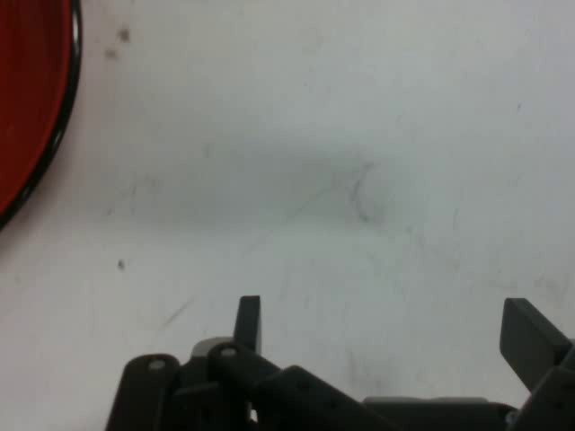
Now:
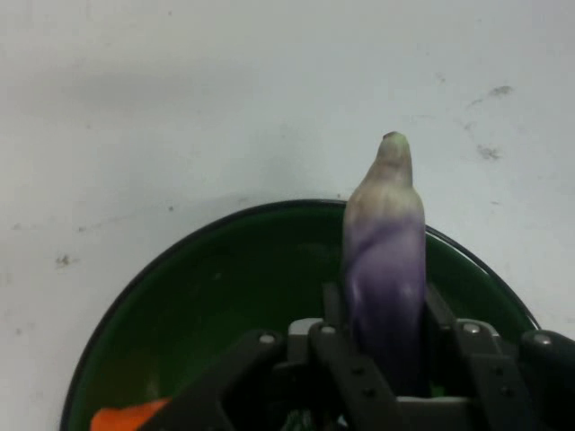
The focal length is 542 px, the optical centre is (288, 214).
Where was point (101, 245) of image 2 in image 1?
out of view
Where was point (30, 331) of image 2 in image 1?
out of view
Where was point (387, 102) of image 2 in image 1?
out of view
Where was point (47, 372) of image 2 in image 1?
out of view
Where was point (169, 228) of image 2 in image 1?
out of view
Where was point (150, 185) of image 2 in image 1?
out of view
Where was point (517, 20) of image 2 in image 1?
out of view
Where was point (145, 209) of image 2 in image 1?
out of view
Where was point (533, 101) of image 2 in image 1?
out of view
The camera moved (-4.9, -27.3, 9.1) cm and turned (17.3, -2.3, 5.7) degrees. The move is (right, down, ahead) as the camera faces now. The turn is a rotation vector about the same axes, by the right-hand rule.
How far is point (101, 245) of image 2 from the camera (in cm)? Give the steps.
Match in image 1: out of view, so can't triangulate
Depth by eye ≈ 28.3 cm
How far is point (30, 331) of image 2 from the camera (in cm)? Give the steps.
Match in image 1: out of view, so can't triangulate
Depth by eye ≈ 27.0 cm
